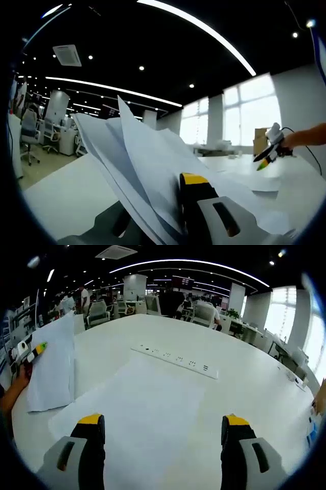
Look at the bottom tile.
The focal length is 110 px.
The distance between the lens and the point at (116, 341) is 39.8cm.
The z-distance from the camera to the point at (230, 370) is 30.5cm.
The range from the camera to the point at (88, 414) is 15.4cm.
